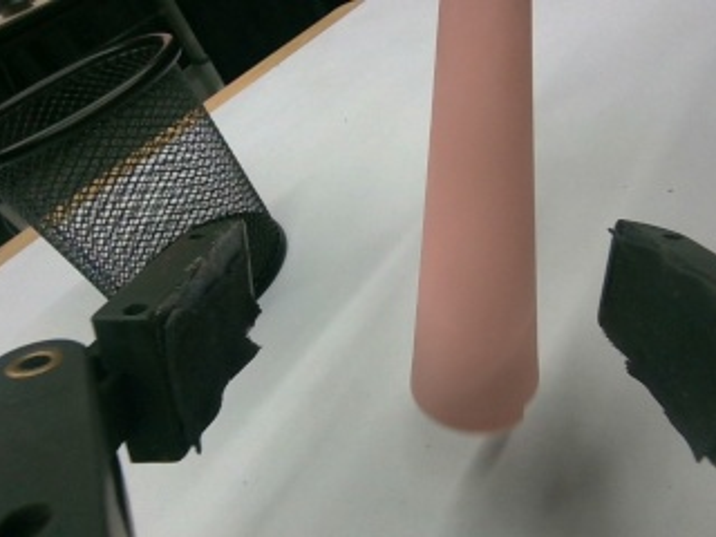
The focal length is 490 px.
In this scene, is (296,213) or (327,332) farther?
(296,213)

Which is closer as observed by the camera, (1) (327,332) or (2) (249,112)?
(1) (327,332)

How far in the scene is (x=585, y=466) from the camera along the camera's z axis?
0.12m

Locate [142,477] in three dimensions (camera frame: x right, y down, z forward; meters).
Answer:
(-0.076, 0.074, 0.177)

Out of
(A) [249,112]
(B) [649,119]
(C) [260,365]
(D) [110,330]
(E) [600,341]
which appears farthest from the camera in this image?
(A) [249,112]

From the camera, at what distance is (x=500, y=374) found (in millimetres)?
114

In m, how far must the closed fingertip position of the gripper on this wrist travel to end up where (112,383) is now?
0.07

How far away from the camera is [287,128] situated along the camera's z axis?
1.156 ft

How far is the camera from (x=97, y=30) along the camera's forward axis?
5.165ft

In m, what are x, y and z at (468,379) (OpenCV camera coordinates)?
(0.026, 0.026, 0.114)

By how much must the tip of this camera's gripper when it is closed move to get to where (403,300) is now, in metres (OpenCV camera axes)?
(0.000, 0.011, 0.082)

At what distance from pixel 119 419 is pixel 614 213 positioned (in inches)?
7.17

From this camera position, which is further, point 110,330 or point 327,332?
point 327,332

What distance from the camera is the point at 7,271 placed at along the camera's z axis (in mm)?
342

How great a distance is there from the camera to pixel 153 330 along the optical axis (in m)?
0.07

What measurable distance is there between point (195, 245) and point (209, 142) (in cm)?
11.5

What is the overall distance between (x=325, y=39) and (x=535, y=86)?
27.9 cm

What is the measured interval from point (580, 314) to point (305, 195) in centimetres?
16.6

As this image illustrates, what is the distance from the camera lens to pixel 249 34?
1727 millimetres

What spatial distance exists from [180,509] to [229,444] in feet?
0.08

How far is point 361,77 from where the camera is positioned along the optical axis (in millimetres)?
376

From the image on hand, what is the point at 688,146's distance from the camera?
19.8 cm

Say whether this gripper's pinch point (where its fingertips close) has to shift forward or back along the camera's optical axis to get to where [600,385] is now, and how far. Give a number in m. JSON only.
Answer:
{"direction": "forward", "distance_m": 0.028}

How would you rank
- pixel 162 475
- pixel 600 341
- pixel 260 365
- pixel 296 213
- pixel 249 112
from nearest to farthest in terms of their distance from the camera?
1. pixel 600 341
2. pixel 162 475
3. pixel 260 365
4. pixel 296 213
5. pixel 249 112

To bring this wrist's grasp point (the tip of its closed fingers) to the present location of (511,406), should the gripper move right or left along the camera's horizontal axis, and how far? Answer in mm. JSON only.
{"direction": "right", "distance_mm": 19}

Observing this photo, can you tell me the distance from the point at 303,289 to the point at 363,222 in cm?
4.7

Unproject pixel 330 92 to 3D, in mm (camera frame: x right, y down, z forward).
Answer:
(-21, -135, 375)
